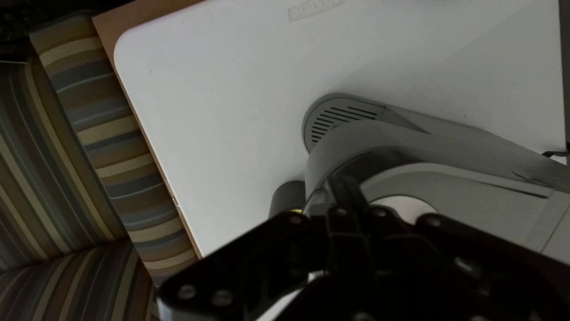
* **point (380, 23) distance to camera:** 446 mm.
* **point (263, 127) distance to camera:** 501 mm.
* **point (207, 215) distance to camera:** 555 mm.
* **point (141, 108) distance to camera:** 497 mm.
